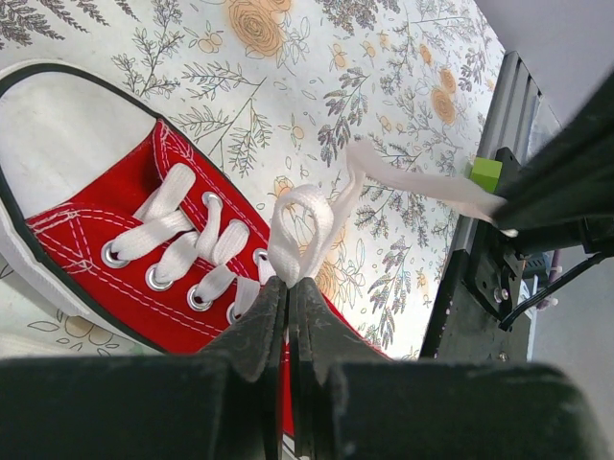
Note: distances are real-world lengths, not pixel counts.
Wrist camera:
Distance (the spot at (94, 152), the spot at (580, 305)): 56.1 cm
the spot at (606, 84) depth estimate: 11.1 cm
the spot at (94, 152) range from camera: 14.6 cm
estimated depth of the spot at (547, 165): 12.6 cm
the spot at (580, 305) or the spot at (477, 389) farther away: the spot at (580, 305)
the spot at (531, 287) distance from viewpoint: 44.0 cm
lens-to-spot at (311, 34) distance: 31.1 cm
